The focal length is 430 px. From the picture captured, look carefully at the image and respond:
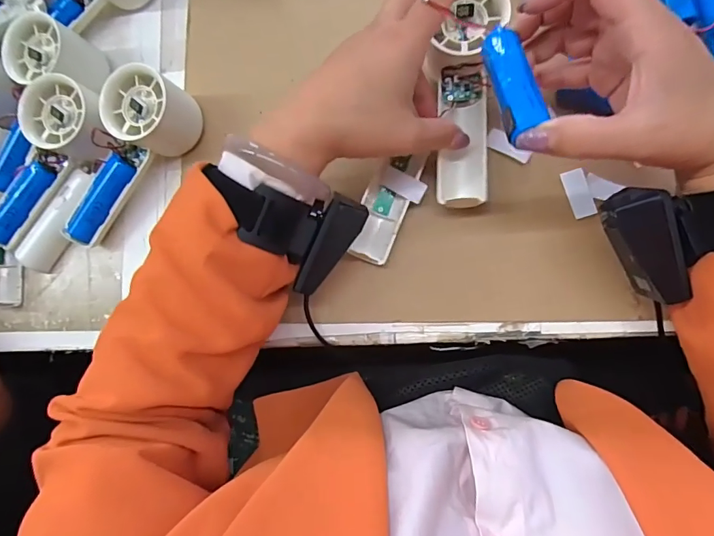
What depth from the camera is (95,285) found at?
0.368 metres

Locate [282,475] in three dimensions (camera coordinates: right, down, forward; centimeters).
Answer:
(-3.8, 10.5, 21.9)

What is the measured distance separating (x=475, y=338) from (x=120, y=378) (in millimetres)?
233

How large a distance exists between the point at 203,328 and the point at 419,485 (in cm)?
14.5

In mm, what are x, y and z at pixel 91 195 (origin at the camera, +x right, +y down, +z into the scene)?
(-215, -58, 349)

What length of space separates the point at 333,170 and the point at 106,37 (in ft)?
0.876

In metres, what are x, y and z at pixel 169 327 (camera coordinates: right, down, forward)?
(-0.106, 0.034, 0.245)

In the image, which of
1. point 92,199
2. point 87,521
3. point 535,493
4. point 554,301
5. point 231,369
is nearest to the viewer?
point 87,521

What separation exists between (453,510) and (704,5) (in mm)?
369

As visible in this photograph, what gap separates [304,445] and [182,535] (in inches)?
2.88

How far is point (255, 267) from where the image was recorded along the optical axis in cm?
25.6

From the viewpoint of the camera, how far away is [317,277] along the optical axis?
299mm

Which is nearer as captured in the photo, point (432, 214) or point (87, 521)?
point (87, 521)

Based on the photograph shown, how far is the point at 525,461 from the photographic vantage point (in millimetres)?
236

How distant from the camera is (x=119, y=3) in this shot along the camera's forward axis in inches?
15.20

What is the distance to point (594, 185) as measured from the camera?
31.1cm

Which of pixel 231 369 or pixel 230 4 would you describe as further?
pixel 230 4

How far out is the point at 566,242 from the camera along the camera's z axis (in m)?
0.310

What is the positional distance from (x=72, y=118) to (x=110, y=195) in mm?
63

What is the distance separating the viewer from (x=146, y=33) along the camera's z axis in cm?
39.0

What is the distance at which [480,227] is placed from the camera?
1.039 ft

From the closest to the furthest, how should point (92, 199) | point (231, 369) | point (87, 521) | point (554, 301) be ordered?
point (87, 521) → point (231, 369) → point (554, 301) → point (92, 199)
